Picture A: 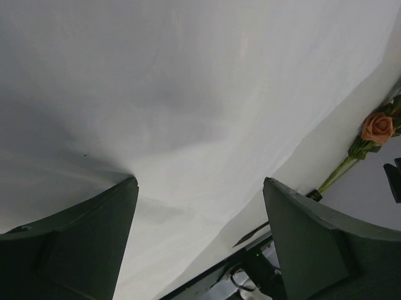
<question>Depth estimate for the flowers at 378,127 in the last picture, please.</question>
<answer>42.9 centimetres</answer>
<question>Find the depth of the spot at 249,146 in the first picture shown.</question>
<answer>21.6 centimetres</answer>
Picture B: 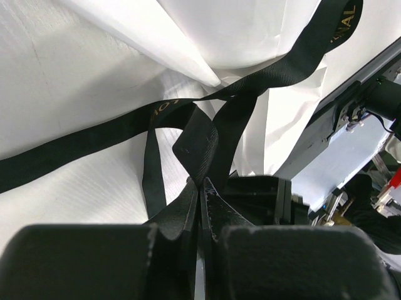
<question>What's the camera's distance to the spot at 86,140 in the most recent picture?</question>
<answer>18.0 centimetres</answer>
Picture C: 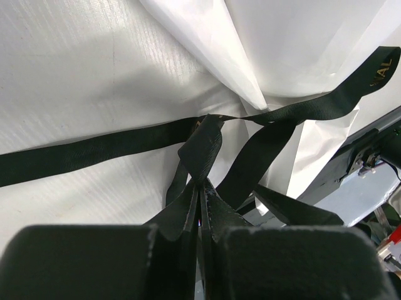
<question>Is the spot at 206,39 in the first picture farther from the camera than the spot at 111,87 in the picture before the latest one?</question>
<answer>no</answer>
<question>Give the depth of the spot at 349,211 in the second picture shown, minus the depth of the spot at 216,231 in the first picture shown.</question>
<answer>259.1 centimetres</answer>
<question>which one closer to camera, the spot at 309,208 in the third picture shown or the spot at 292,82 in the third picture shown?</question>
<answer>the spot at 292,82 in the third picture shown</answer>
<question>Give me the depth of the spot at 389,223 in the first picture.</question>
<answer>64.7 centimetres</answer>
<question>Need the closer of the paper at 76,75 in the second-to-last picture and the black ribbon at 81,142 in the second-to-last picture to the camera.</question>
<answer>the paper</answer>
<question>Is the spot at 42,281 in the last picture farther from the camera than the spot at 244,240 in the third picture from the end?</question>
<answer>no</answer>
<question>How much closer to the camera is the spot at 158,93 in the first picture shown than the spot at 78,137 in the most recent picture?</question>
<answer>4.9 centimetres</answer>
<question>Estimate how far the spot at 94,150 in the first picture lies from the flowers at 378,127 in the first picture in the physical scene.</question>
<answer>48.0 centimetres</answer>
